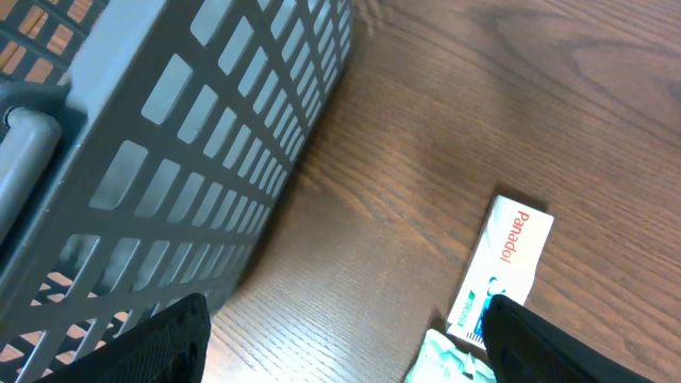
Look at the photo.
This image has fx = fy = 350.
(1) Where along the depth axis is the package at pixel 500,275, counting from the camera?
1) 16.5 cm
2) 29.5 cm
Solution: 2
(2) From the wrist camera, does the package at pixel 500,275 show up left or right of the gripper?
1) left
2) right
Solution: 2
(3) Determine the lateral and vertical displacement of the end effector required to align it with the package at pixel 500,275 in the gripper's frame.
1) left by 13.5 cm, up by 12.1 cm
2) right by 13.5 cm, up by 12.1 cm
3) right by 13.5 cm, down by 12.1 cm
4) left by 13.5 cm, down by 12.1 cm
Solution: 3
